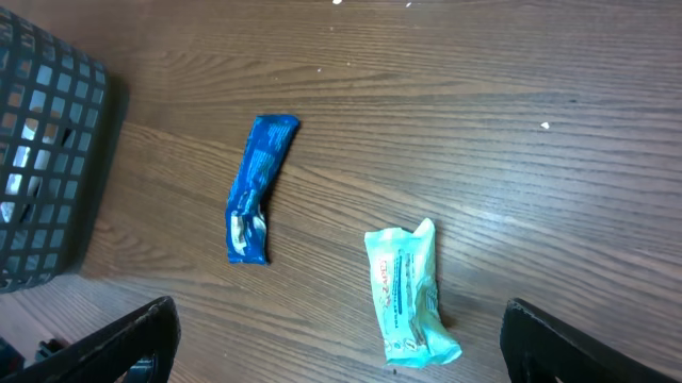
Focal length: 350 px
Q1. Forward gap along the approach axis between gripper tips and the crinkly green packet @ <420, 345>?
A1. 130mm

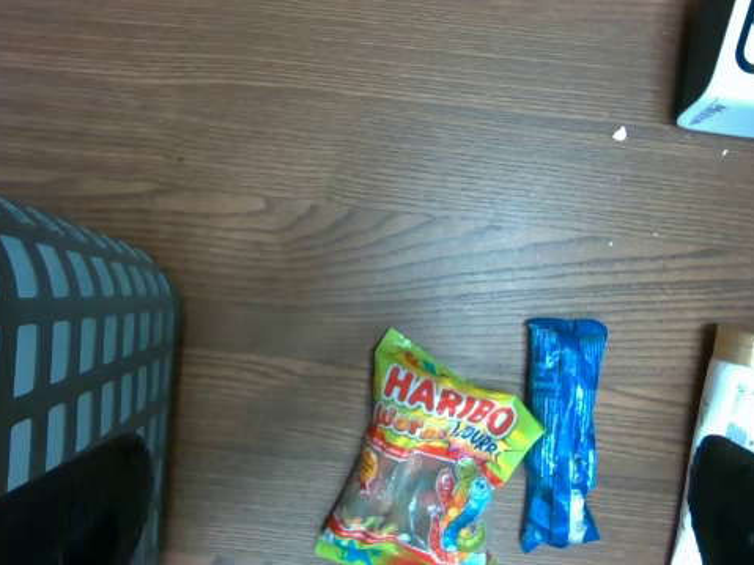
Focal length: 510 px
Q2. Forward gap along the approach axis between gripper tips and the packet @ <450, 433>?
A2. 217mm

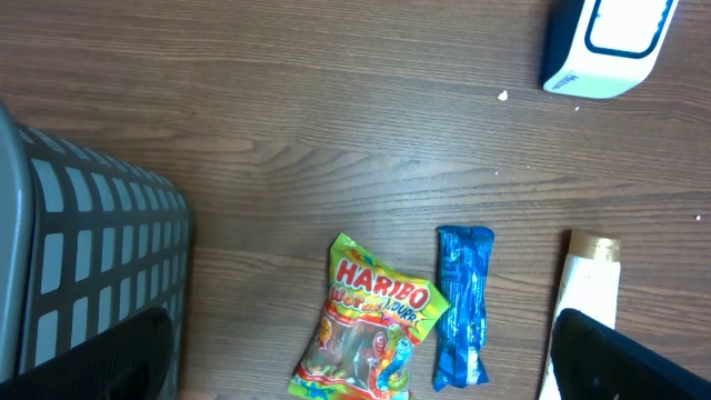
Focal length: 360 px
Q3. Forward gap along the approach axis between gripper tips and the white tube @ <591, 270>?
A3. 237mm

